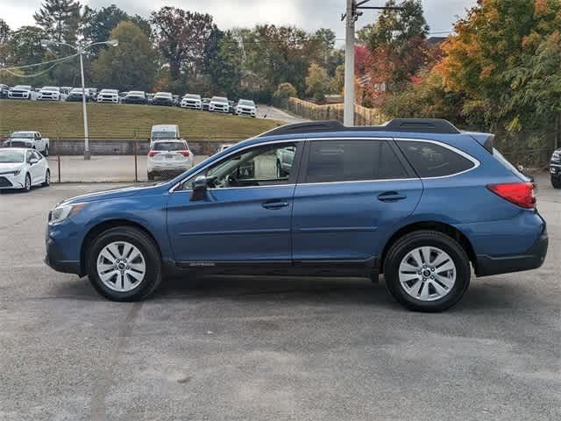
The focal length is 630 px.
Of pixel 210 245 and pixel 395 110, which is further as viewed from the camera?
pixel 395 110

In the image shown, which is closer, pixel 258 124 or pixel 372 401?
pixel 372 401

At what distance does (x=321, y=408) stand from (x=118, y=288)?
3.12 m

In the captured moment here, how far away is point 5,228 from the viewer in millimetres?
11500

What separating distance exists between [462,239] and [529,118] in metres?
20.6

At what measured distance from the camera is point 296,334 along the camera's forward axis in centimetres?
524

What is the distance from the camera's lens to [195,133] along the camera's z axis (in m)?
54.9

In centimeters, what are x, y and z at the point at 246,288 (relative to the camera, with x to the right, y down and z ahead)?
(-37, 85, 688)

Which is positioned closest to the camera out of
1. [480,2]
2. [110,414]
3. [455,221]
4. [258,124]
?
[110,414]

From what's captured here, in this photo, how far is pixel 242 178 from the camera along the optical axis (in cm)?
625

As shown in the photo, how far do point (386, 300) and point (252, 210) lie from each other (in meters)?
1.65

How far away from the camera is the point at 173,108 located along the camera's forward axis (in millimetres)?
66812

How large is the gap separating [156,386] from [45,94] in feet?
222

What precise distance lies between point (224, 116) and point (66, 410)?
60.9m

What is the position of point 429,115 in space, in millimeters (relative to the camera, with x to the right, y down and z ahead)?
(6785, -4343, 28656)

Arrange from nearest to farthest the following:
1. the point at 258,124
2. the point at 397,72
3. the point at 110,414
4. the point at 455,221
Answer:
the point at 110,414
the point at 455,221
the point at 397,72
the point at 258,124

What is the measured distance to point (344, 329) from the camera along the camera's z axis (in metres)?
5.38

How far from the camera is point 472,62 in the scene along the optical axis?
80.9 feet

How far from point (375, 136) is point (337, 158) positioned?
1.40ft

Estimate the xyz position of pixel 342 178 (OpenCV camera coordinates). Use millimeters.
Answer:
(590, -306, 5992)

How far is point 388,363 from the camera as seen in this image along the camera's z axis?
15.0 ft

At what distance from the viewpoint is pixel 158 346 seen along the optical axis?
494 centimetres

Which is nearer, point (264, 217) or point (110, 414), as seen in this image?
point (110, 414)
